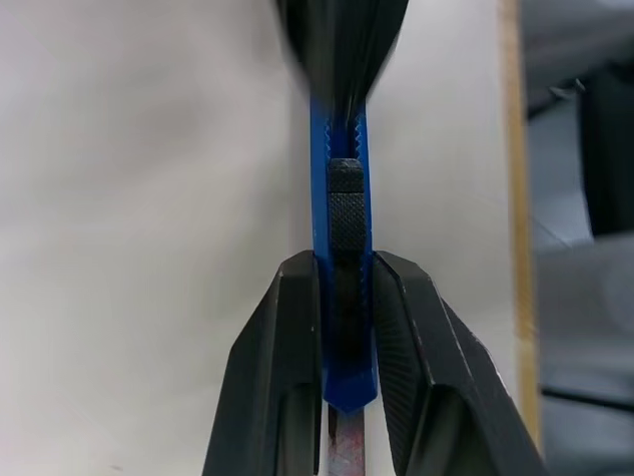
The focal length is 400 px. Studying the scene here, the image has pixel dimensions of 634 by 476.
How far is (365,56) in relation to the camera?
0.089 metres

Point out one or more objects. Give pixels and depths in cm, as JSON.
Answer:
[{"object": "black slider", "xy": [345, 214], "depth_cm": 9.6}, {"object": "blue cutter", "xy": [343, 169], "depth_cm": 9.8}]

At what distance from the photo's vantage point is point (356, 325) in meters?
0.091

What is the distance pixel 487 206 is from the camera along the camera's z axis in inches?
4.65

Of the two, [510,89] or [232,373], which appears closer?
[232,373]

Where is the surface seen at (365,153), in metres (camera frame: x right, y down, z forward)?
(0.012, -0.022, 0.102)

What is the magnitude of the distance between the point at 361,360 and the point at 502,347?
45 millimetres

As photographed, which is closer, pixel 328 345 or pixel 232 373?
pixel 232 373

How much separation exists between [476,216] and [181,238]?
0.282 ft

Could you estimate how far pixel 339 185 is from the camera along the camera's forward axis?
3.82 inches

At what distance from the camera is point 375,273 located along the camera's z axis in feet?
0.300

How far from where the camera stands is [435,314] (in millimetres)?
70

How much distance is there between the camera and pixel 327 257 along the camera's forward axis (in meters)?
0.094

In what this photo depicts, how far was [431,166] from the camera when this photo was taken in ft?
0.393

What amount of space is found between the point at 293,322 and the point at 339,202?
0.123 feet

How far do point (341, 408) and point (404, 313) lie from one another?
0.033m

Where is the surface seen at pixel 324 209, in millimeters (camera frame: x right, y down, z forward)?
(2, -7, 97)

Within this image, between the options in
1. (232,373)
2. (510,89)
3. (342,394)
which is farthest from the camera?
(510,89)
